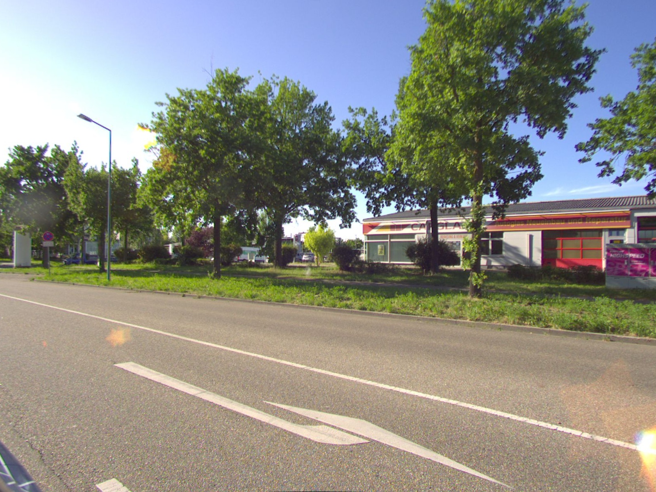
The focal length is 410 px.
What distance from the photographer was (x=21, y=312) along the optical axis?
1089 centimetres

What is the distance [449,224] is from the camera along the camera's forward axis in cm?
3257

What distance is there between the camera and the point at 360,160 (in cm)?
2775

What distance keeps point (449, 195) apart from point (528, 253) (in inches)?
560

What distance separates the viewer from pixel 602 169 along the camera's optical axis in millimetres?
16614

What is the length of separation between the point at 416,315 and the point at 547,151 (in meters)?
5.48

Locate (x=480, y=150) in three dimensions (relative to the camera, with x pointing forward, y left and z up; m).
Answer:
(10.94, -4.04, 2.46)

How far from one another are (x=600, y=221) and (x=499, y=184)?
1162 cm

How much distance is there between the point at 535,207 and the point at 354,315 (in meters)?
25.3

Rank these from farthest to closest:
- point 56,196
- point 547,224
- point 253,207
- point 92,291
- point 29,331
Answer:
point 56,196, point 547,224, point 92,291, point 253,207, point 29,331

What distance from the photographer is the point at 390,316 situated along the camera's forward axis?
433 inches

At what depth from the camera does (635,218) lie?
25.5 m

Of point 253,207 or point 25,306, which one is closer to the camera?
point 25,306

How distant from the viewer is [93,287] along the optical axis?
68.3ft

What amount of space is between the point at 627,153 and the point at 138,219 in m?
42.8

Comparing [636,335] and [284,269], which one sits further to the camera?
[284,269]

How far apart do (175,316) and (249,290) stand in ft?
17.9

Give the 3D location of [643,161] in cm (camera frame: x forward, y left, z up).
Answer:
(1413, -1068, 277)

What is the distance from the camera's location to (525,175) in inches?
746

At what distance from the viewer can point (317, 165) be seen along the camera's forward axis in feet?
81.1

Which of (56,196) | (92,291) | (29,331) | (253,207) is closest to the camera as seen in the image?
(29,331)

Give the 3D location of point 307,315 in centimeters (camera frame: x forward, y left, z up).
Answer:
(1147, 59, -188)

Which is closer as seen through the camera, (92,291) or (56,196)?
(92,291)
